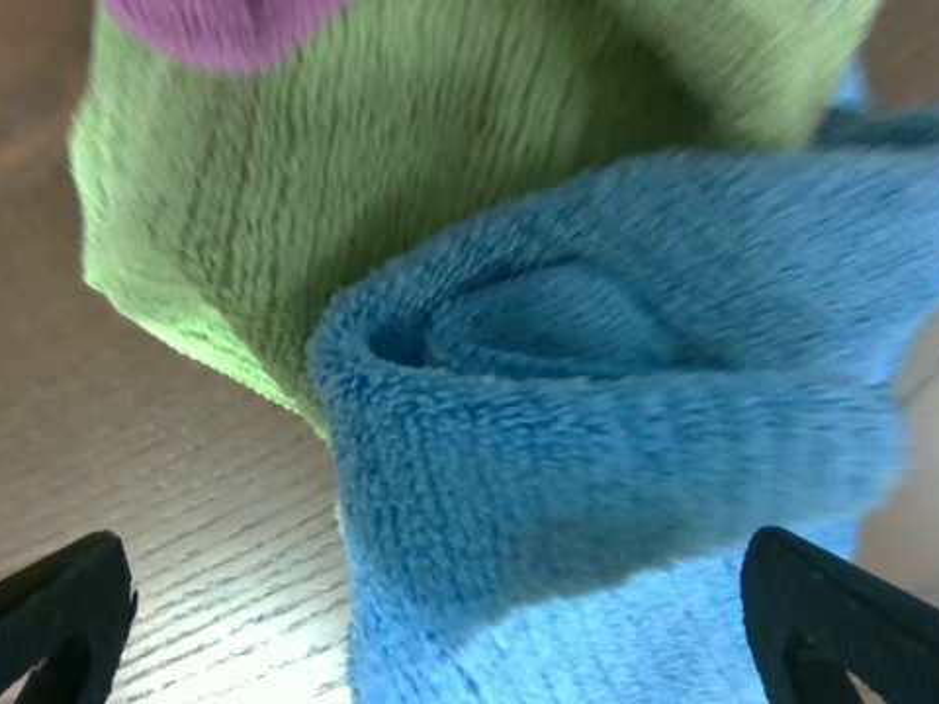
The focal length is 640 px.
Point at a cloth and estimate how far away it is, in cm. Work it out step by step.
Position in the image: (603, 370)
Edge pixels: (330, 415), (893, 406)
Size in pixels = sqrt((893 - 330)**2 + (415 - 406)**2) = 563 px
Actual size ~ 9.4 cm
Distance from the camera = focal length * actual size / size in pixels = 640 * 9.4 / 563 = 10.7 cm
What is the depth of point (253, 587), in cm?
18.1
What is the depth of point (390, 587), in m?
0.104
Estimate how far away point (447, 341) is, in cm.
10.9
